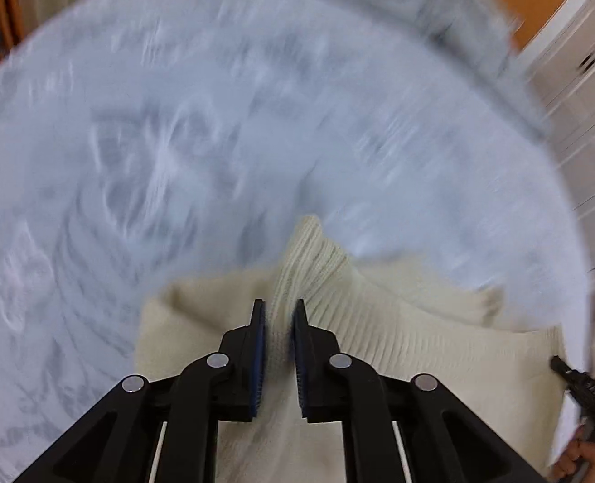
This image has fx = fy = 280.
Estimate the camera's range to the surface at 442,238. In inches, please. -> 11.0 inches
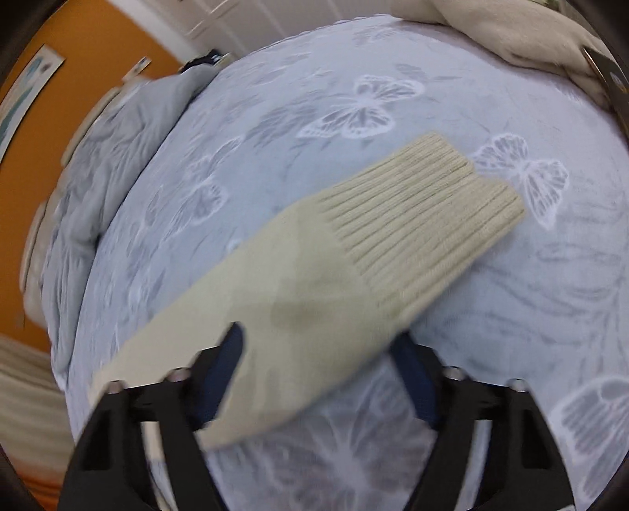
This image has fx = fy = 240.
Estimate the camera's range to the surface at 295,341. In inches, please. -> 5.5 inches
